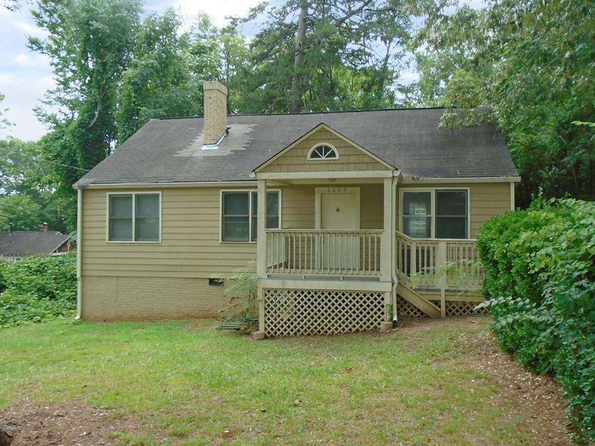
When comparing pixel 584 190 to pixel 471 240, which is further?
pixel 584 190

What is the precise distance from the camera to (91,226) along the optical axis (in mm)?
12949

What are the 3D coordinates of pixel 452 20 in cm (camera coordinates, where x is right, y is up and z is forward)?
(419, 549, 1277)

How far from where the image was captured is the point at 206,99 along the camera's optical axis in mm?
13609

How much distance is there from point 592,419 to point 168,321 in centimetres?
1032

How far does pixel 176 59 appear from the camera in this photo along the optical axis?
24538 millimetres

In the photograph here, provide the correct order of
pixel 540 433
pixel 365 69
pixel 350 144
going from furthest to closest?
pixel 365 69 > pixel 350 144 > pixel 540 433

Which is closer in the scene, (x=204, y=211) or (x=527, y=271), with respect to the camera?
(x=527, y=271)

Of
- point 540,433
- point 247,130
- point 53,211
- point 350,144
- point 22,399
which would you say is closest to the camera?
point 540,433

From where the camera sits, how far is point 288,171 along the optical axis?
9.57m

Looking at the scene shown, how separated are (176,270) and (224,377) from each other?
6.52 m

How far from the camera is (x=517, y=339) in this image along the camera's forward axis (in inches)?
225

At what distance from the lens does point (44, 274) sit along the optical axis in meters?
18.8

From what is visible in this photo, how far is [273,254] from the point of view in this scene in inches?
393

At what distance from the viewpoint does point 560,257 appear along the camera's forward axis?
3.28 meters

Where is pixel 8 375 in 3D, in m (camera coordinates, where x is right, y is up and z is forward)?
(-4.64, -2.45, 7.80)

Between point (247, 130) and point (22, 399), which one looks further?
point (247, 130)

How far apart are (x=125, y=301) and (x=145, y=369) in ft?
20.4

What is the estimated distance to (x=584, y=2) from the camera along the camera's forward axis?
8.24 meters

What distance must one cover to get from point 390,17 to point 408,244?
18018mm

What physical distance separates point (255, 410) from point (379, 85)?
23.2 m

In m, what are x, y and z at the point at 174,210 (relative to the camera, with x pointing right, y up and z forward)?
(-3.21, 0.33, 12.48)

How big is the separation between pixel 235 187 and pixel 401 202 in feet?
13.5
